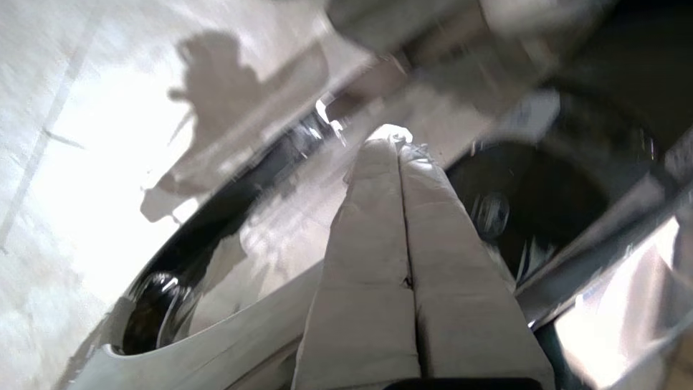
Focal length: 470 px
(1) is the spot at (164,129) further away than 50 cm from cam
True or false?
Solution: true
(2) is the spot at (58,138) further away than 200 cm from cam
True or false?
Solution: false
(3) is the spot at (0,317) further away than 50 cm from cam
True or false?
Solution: true
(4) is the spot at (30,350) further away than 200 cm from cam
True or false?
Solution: false
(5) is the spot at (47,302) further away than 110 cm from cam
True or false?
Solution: false
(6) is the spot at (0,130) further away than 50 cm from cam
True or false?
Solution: true
